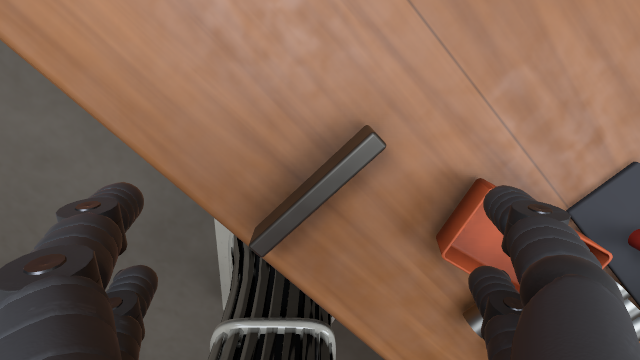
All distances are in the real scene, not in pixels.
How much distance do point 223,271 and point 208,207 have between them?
0.82 metres

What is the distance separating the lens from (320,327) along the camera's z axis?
0.66 meters

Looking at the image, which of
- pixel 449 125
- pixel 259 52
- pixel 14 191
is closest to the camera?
pixel 259 52

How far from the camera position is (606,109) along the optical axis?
1.144 feet

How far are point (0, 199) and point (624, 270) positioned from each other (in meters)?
1.70

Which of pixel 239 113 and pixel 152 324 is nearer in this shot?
pixel 239 113

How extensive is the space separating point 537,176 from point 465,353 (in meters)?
0.27

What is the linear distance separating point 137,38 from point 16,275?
0.32 meters

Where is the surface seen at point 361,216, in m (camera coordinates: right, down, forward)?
(0.049, 0.043, 0.386)

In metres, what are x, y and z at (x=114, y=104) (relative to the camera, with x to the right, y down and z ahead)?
(-0.214, -0.079, 0.338)

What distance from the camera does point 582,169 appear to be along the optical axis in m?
0.37

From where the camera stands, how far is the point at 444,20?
31.7 cm

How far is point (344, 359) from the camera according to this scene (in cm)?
143.5

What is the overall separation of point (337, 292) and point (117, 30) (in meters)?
0.38

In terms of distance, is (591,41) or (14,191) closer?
(591,41)

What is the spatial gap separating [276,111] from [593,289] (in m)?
0.31

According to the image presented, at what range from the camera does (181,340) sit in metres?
1.38

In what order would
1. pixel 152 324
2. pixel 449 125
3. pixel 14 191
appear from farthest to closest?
pixel 152 324 → pixel 14 191 → pixel 449 125

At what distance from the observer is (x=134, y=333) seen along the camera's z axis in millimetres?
105

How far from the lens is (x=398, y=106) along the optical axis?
0.34 metres

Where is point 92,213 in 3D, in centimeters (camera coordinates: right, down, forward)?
(-6.6, 1.0, 9.5)

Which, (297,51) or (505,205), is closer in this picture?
(505,205)

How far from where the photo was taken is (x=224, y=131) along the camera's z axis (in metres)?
0.35
